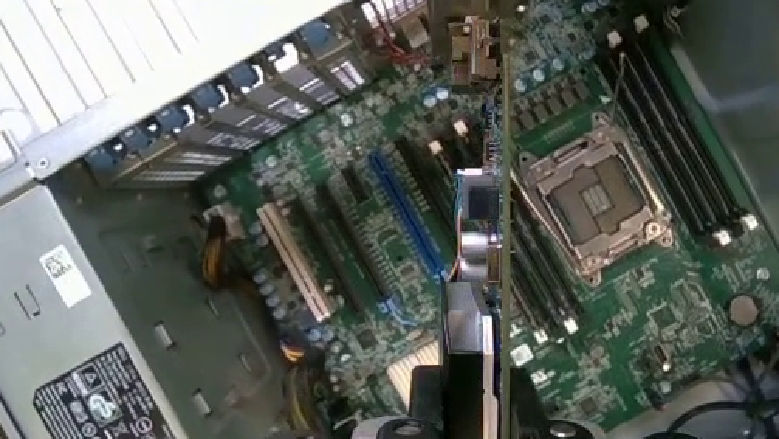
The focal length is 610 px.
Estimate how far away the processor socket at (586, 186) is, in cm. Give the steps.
Real size ≈ 8.2 cm
Opposite edges: (565, 146), (623, 254)
Size in pixels = √((623 − 565)² + (254 − 146)²) = 123 px
Distance from the camera = focal length × real size / size in pixels = 610 × 8.2 / 123 = 40.7 cm
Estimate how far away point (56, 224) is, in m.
0.272
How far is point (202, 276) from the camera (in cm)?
36.9
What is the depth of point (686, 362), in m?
0.413
